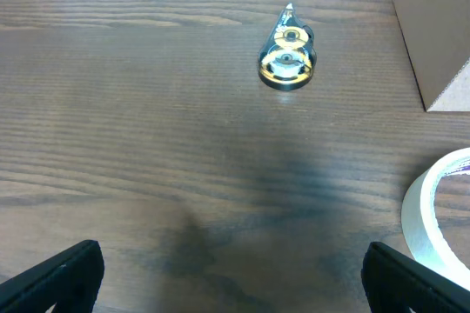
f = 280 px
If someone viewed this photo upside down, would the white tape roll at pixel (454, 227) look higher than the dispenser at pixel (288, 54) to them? yes
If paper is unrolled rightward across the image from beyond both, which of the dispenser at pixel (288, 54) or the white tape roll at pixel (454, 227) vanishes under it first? the dispenser
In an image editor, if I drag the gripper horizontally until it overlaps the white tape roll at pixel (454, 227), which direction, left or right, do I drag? right
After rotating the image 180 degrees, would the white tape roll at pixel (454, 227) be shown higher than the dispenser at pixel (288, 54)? yes
